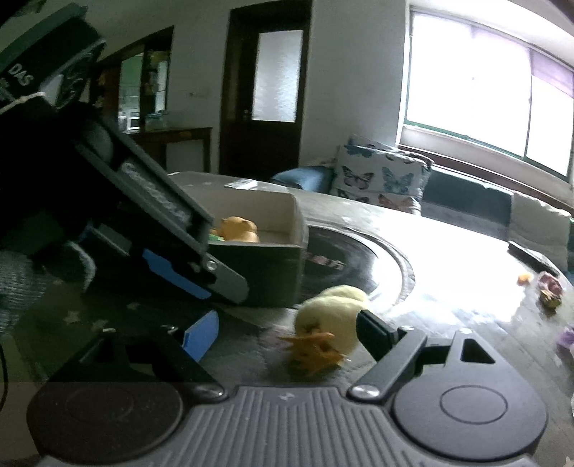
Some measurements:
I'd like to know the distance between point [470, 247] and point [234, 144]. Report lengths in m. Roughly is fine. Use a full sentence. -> The actual distance between point [470, 247] and point [234, 144] is close to 2.5 meters.
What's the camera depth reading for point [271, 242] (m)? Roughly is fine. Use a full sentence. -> The depth at point [271, 242] is 0.4 meters.
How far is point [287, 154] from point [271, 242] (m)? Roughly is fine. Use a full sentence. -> The distance separating point [287, 154] and point [271, 242] is roughly 2.1 meters.
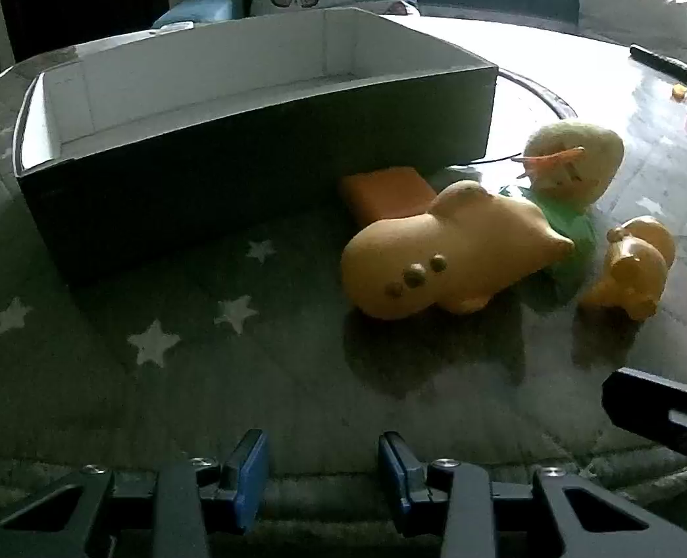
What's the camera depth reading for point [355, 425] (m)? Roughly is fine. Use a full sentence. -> The depth at point [355, 425] is 0.2 meters.
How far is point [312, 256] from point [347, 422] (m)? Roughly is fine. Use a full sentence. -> The distance separating point [312, 256] and point [347, 422] is roughly 0.1 meters.
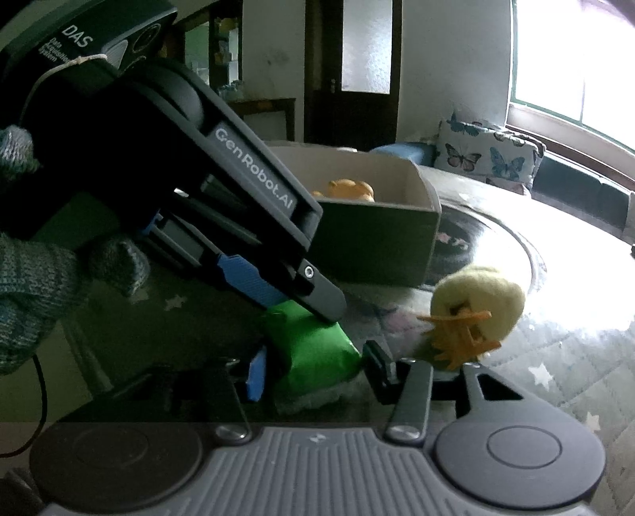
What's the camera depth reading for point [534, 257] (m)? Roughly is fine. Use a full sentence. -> The depth at point [534, 257] is 0.3 meters.
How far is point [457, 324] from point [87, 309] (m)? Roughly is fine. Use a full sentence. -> The distance separating point [457, 324] and point [87, 309] is roughly 0.3 meters.
